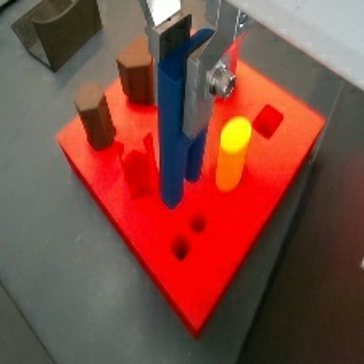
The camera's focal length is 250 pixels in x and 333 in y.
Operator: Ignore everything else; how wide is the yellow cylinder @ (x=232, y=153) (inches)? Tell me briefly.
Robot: 1.0 inches
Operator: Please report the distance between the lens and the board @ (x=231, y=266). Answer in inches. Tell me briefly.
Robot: Close to 8.9 inches.
